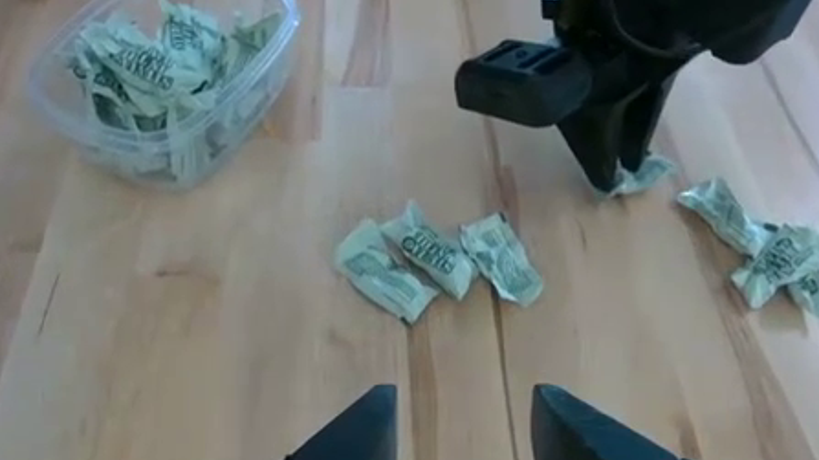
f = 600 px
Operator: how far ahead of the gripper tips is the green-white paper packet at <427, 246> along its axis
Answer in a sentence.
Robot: To be level with the green-white paper packet at <427, 246>, the gripper must still advance 20.0 centimeters.
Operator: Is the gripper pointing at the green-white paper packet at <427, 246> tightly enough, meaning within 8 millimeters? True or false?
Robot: False
